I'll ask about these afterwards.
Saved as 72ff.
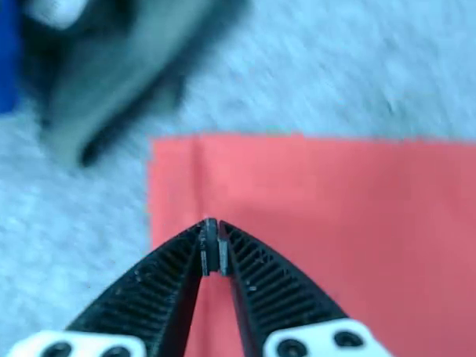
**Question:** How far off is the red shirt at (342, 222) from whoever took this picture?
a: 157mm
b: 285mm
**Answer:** a

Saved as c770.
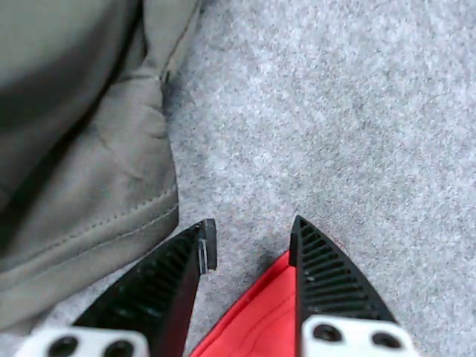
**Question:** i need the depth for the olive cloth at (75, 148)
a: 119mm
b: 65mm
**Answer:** a

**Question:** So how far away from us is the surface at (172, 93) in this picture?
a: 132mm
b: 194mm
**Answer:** a

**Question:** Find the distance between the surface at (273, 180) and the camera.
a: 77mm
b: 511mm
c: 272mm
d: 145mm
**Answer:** d

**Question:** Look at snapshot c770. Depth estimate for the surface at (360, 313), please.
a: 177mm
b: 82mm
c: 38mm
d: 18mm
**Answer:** b

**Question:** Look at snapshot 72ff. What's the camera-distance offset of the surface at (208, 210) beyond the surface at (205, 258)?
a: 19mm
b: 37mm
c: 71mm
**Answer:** b

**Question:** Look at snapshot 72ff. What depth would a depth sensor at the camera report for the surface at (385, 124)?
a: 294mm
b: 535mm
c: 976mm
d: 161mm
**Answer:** d

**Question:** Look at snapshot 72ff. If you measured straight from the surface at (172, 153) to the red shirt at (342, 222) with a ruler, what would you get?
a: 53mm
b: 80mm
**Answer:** b

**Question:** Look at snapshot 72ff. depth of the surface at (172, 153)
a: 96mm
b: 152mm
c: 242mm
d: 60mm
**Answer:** b

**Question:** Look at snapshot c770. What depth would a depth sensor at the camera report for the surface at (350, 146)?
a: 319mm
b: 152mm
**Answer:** b

